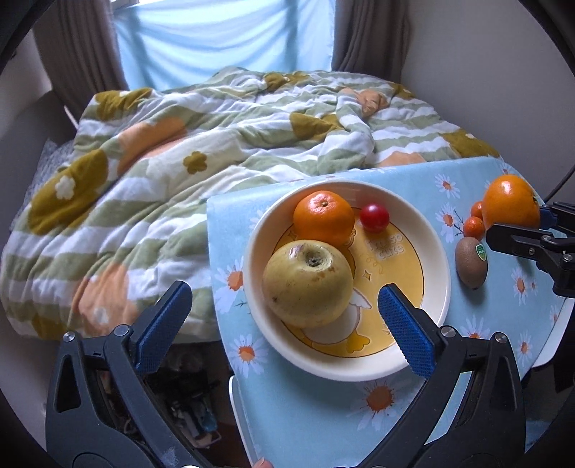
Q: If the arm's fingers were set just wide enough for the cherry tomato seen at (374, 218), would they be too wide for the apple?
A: No.
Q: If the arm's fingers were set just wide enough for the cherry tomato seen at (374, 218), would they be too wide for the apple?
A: No.
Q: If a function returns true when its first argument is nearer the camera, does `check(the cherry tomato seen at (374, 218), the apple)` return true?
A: No.
